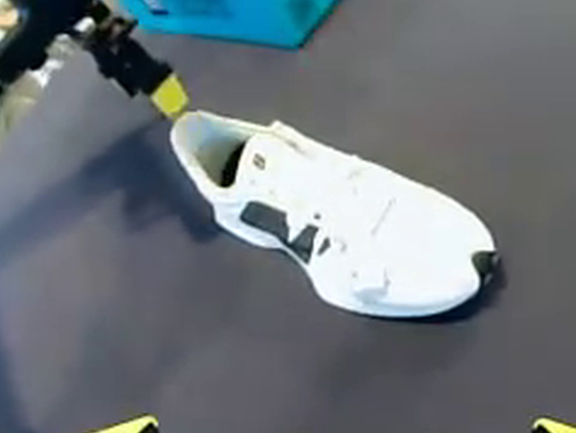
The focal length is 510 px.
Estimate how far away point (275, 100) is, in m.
0.570
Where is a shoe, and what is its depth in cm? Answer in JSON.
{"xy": [351, 217], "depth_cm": 38.1}
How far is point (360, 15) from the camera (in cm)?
58.7
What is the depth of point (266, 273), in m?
0.469
